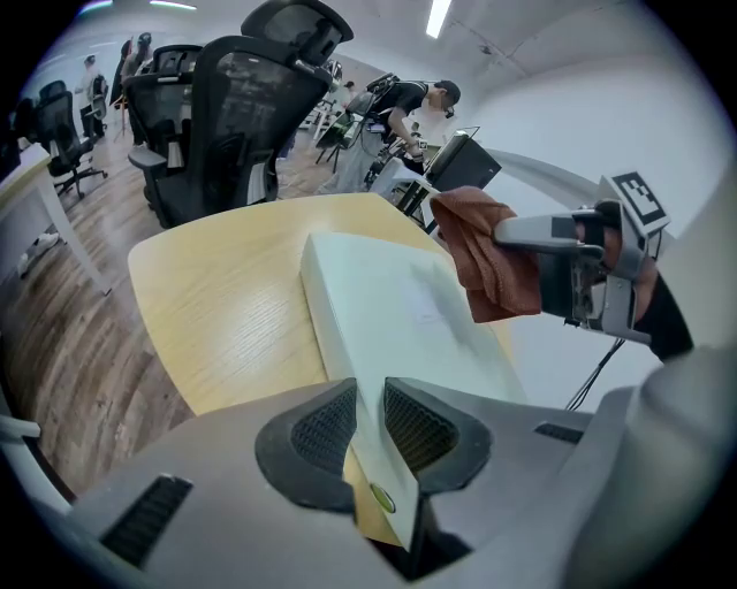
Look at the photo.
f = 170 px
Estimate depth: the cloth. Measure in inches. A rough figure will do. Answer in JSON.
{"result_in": 6}
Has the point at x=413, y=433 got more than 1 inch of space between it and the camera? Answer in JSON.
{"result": true}
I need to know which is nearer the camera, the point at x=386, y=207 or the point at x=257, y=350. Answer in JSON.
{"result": "point at x=257, y=350"}
